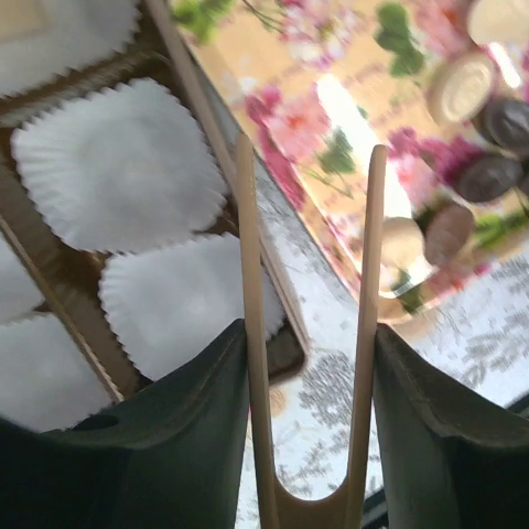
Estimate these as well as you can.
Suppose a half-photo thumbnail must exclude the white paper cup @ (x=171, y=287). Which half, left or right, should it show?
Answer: Right
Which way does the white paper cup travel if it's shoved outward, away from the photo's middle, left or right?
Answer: Left
